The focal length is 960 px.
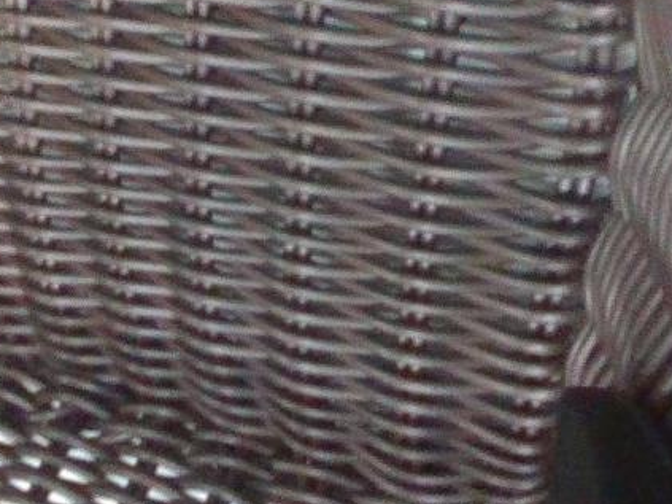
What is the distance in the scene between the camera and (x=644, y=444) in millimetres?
111

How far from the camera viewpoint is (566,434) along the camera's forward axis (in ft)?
0.380

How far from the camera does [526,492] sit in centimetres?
21.2

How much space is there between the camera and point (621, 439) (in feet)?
0.365
